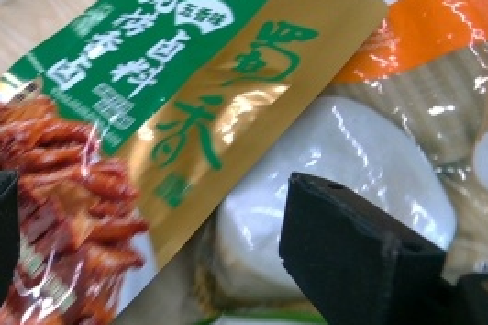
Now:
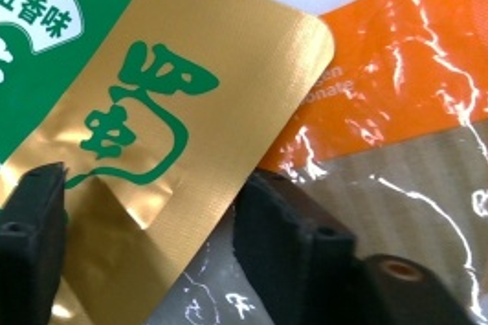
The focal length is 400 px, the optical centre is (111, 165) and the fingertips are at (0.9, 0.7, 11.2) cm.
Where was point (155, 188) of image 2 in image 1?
[279, 84]
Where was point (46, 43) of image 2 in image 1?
[211, 29]
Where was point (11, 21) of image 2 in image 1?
[189, 21]
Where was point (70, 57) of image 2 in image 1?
[225, 33]
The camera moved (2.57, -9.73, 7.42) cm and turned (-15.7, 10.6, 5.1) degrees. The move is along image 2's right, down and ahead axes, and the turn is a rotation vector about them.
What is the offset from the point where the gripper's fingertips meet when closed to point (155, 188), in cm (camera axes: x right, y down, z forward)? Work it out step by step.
Same point in image 1: (279, 84)
Lens distortion: small
With the camera's turn undone = (279, 84) rotated by (15.7, -10.6, -5.1) degrees = (196, -44)
Disparity in y = -44 − 188 = -232 px
Pixels from centre = -44 − 165 = -209 px
Depth = (focal length × move down − pixels from centre × move ahead) ÷ disparity = (400 × (-9.73) − (-209) × 7.42) ÷ (-232) = (-3892 − (-1550.78)) ÷ (-232) = -2341.22 ÷ (-232) = 10.1 cm
Right of the camera = (x − centre x) × depth ÷ focal length = (155 − 111) × 10.1 ÷ 400 = 1.1 cm
Down from the camera = (y − centre y) × depth ÷ focal length = (188 − 165) × 10.1 ÷ 400 = 0.6 cm
From the fingertips = (right, down, depth) − fingertips = (1.1, 0.6, 10.1) − (0.9, 0.7, 11.2) = (0.2, -0.1, -1.1) cm
Between the fingers? yes
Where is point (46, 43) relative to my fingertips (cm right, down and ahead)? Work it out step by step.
Same point in image 1: (211, 29)
Lens distortion: small
With the camera's turn undone = (211, 29) rotated by (15.7, -10.6, -5.1) degrees = (124, -110)
Disparity in y = -110 − 43 = -153 px
Pixels from centre = -110 − 165 = -275 px
Depth = (focal length × move down − pixels from centre × move ahead) ÷ disparity = (400 × (-9.73) − (-275) × 7.42) ÷ (-153) = (-3892 − (-2040.5)) ÷ (-153) = -1851.5 ÷ (-153) = 12.1 cm
Right of the camera = (x − centre x) × depth ÷ focal length = (46 − 111) × 12.1 ÷ 400 = -2.0 cm
Down from the camera = (y − centre y) × depth ÷ focal length = (43 − 165) × 12.1 ÷ 400 = -3.7 cm
From the fingertips = (right, down, depth) − fingertips = (-2.0, -3.7, 12.1) − (0.9, 0.7, 11.2) = (-2.9, -4.4, 0.9) cm
Between the fingers? no
